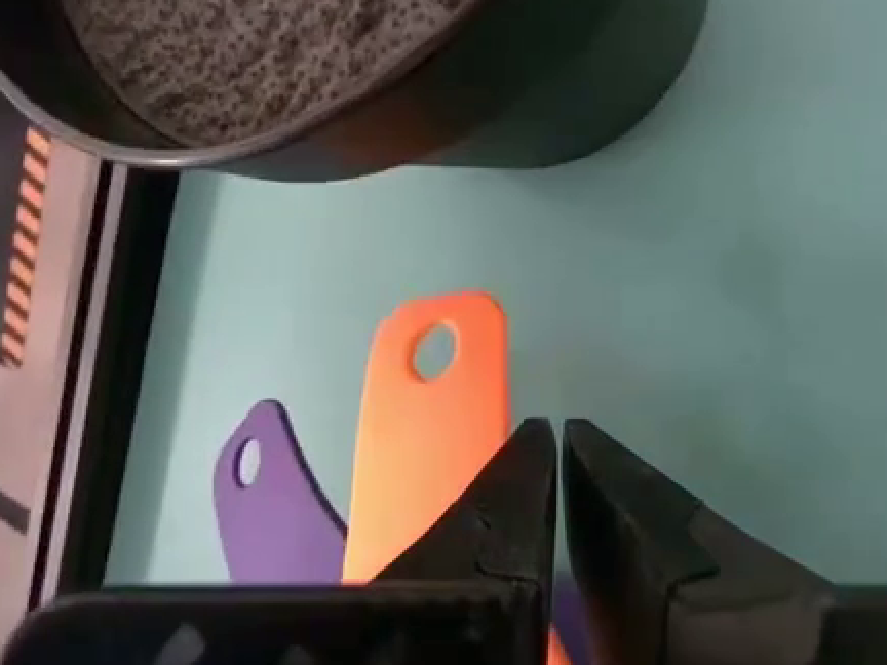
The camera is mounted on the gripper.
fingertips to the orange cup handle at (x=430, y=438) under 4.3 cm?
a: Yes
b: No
a
